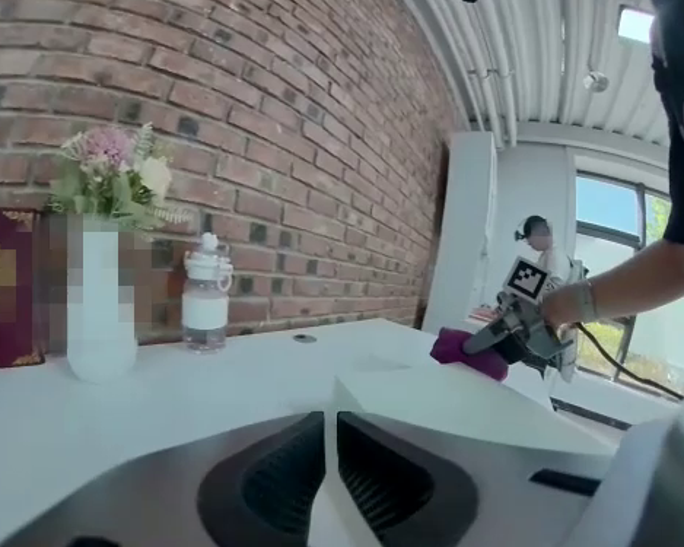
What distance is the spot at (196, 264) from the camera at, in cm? 31.5
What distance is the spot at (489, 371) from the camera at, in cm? 31.3
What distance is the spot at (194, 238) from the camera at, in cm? 36.6
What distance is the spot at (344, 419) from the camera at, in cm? 9.0
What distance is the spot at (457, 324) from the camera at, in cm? 119.8
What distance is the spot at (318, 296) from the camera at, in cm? 65.4
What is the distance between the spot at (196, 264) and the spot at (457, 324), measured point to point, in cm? 130.8
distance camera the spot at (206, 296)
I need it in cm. 32.2
